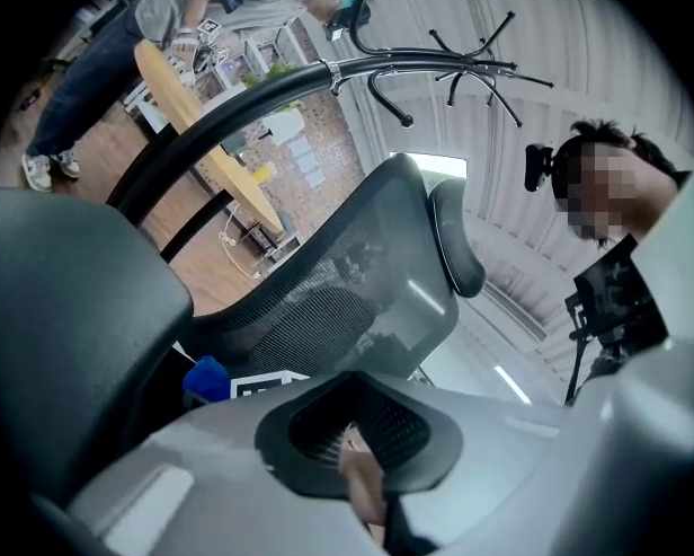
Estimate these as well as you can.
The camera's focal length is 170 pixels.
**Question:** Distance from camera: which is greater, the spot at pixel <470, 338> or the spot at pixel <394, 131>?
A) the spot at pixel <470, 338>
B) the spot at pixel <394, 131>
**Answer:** A

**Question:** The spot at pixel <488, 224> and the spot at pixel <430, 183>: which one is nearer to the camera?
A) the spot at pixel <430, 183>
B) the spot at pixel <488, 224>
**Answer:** B

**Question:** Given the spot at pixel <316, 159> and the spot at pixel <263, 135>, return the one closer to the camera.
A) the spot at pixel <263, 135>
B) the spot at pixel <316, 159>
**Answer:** A

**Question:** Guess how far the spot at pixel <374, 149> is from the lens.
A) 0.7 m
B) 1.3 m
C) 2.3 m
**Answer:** C

